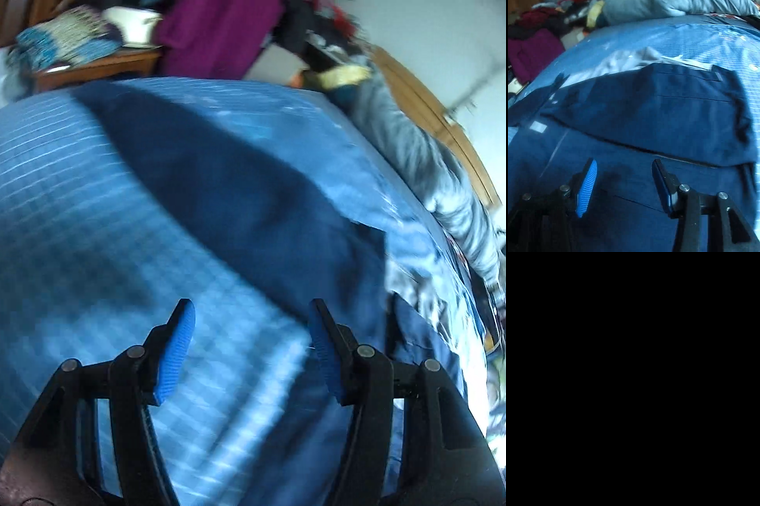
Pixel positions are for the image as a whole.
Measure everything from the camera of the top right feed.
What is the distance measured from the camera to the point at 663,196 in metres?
0.078

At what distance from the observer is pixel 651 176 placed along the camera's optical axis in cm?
15.9

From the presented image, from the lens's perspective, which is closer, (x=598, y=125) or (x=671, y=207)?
(x=671, y=207)

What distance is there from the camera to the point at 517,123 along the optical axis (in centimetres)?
33.9

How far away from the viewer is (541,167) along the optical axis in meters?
0.208

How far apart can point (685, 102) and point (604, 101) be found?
15.1 cm

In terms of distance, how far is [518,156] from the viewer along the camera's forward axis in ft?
0.807

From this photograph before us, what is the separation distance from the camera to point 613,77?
0.308 m

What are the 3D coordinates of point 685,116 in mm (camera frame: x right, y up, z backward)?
(74, 13, -189)

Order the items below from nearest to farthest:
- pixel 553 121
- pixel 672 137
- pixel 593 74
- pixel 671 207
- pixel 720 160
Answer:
pixel 671 207
pixel 720 160
pixel 672 137
pixel 553 121
pixel 593 74

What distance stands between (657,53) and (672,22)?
0.584m

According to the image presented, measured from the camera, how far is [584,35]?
113.6cm

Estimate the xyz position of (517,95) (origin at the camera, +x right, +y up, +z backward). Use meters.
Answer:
(-0.922, 0.258, -0.791)

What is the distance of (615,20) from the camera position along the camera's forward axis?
94.8 cm

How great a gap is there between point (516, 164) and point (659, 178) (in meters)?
0.336

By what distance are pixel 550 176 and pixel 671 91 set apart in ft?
0.822

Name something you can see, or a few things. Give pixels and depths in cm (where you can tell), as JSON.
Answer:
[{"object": "blue grid-patterned bedspread", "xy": [747, 52]}, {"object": "purple garment", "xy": [529, 50], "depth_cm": 76.6}]

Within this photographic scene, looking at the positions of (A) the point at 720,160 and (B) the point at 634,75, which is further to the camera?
(B) the point at 634,75
